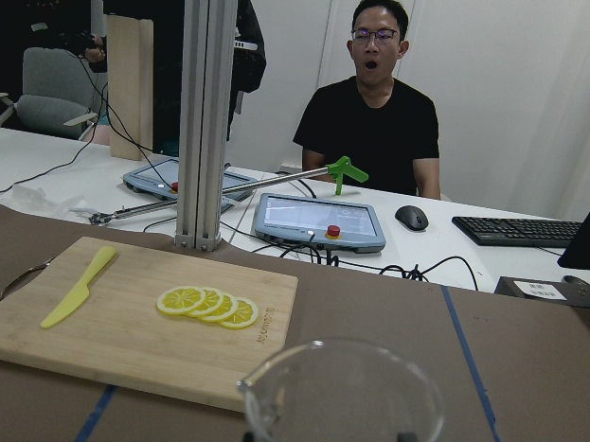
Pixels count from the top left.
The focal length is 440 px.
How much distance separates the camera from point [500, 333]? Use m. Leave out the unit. 0.61
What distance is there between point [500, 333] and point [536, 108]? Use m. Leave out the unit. 2.23
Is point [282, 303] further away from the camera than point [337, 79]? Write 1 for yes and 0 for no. 0
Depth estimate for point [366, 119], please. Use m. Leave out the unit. 1.53
